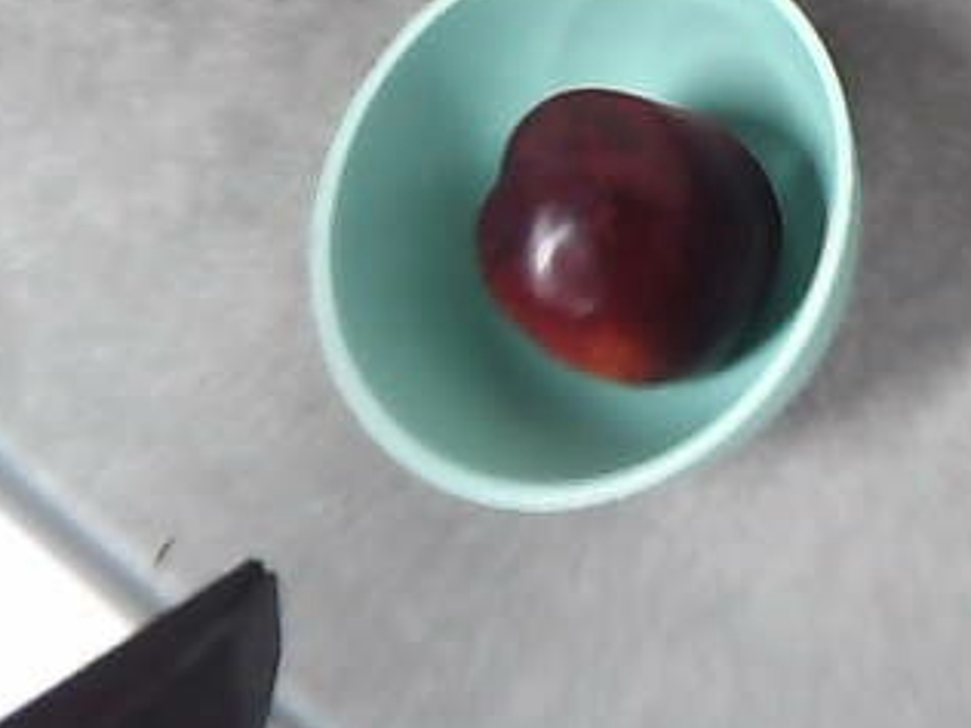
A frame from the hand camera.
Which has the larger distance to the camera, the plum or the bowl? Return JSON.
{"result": "bowl"}

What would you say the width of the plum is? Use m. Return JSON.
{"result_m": 0.063}

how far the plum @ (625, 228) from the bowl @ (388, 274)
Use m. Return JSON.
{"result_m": 0.077}

